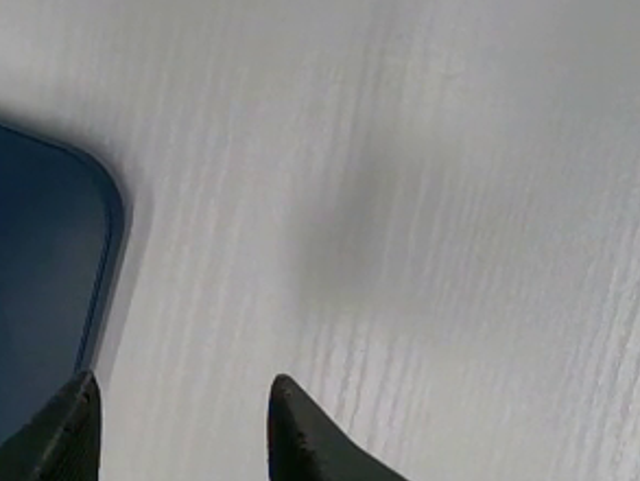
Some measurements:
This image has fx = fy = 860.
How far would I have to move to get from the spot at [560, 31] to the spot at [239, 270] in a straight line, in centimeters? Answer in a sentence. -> Between the spot at [560, 31] and the spot at [239, 270], the distance is 10.3cm.
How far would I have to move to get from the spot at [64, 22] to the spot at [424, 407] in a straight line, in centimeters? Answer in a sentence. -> Between the spot at [64, 22] and the spot at [424, 407], the distance is 15.0cm.
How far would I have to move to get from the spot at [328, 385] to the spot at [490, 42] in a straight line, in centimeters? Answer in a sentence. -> Between the spot at [328, 385] and the spot at [490, 42], the distance is 10.1cm.
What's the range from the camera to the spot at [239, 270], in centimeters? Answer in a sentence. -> The estimated depth of the spot at [239, 270] from the camera is 24.5cm.
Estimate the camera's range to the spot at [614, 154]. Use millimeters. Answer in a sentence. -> The spot at [614, 154] lies at roughly 222mm from the camera.
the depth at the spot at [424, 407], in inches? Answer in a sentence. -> The spot at [424, 407] has a depth from the camera of 9.4in.
